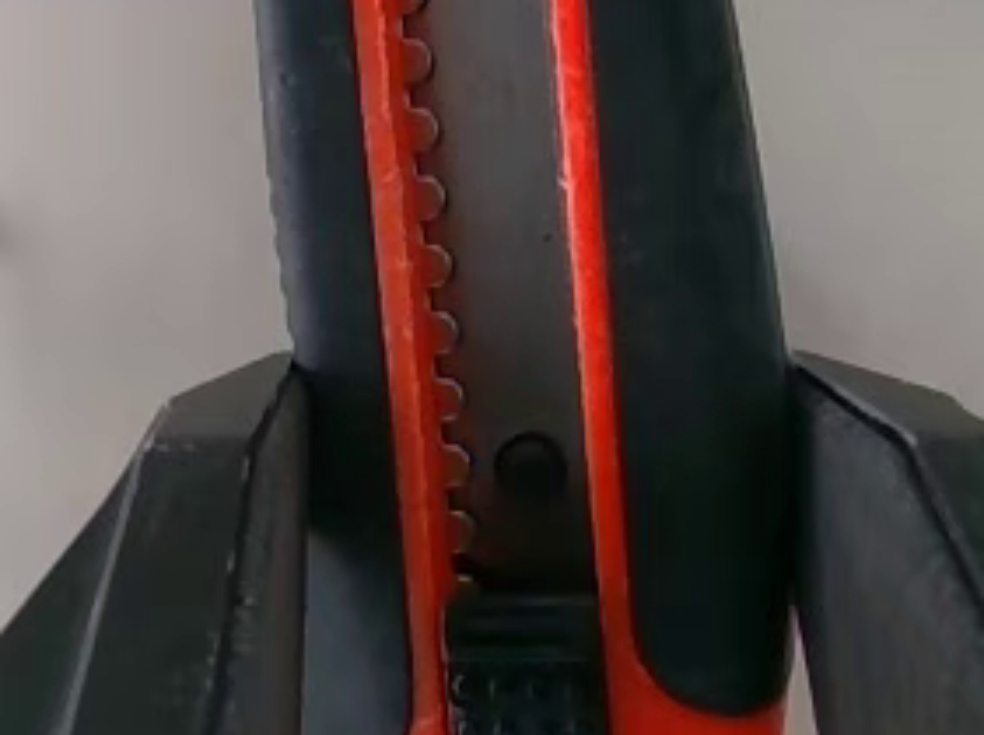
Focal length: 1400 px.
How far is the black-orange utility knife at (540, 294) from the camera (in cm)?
9.0
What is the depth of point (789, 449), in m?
0.09
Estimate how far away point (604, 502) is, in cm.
8.9
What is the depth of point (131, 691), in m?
0.06
